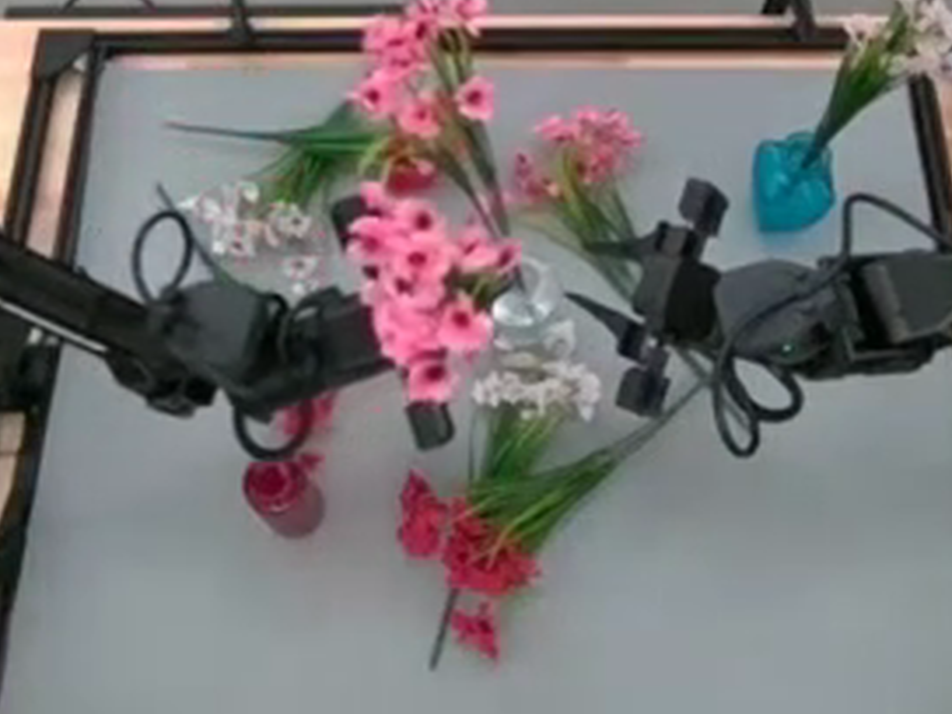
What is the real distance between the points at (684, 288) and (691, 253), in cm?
7.9
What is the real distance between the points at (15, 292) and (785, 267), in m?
0.494
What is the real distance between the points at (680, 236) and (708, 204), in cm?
3.2
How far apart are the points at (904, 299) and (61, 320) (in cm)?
56.2
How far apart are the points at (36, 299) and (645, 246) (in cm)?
43.4
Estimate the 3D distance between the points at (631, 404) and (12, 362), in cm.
50.8
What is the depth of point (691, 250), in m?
0.855
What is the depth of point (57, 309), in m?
0.726
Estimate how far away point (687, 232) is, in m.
0.842
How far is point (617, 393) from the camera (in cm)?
82.4
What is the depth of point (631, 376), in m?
0.823
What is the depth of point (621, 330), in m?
0.841
